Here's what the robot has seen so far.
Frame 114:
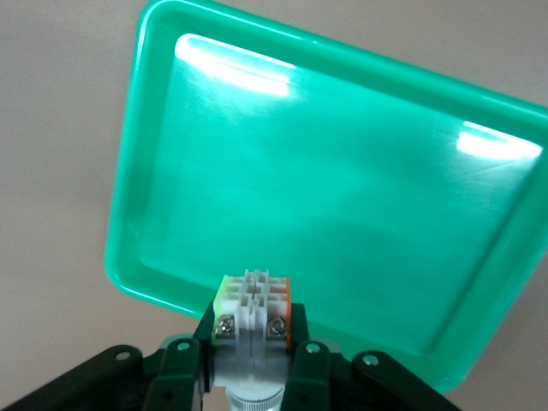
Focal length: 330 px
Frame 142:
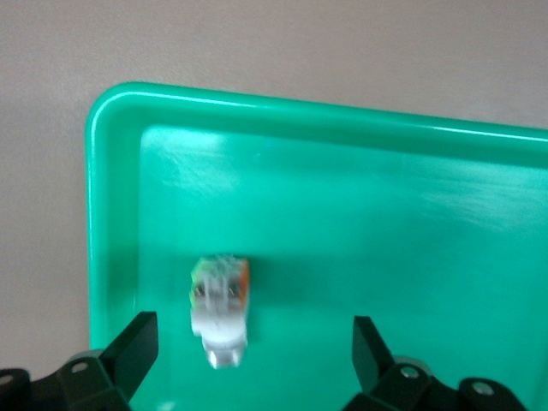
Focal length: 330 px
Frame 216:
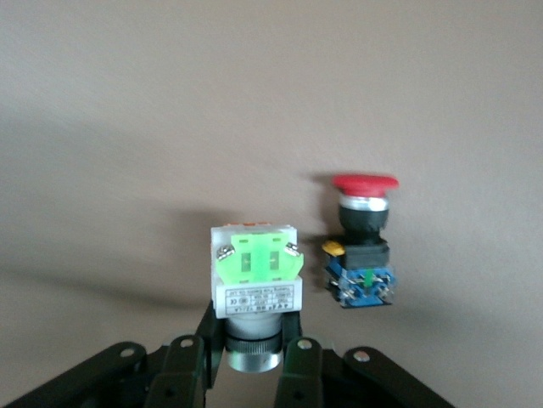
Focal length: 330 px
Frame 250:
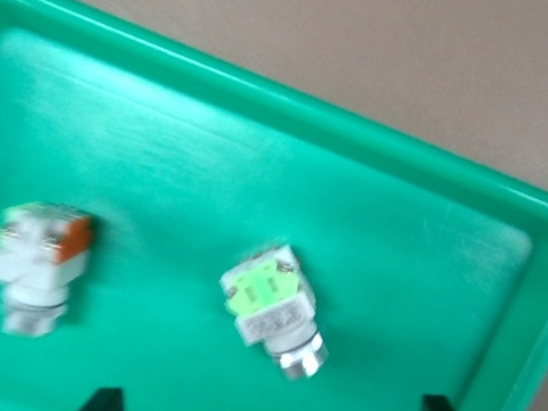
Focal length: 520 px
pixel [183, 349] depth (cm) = 28.6
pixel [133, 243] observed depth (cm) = 27.9
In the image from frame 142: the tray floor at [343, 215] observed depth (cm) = 21.0
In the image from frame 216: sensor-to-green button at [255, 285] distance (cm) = 13.3
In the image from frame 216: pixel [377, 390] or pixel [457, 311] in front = pixel [377, 390]
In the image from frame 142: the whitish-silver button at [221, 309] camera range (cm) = 18.5
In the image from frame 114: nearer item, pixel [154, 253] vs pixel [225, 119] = pixel [225, 119]
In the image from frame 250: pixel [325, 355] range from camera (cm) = 27.5
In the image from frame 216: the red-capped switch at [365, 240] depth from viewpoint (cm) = 19.4
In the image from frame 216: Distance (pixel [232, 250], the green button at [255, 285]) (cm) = 1.7
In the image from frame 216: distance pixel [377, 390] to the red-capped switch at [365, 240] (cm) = 10.8
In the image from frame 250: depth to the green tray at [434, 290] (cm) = 27.0
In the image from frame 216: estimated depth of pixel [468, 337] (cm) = 24.1
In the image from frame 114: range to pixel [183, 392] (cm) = 8.7
